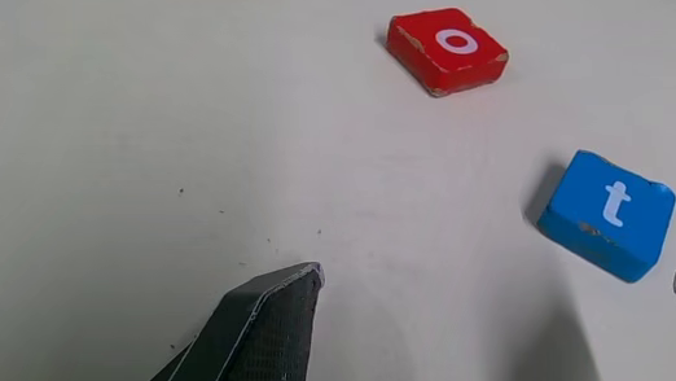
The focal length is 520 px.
How wide should I open the fingers to get around the blue block?
A) 0.8 in B) 1.2 in
B
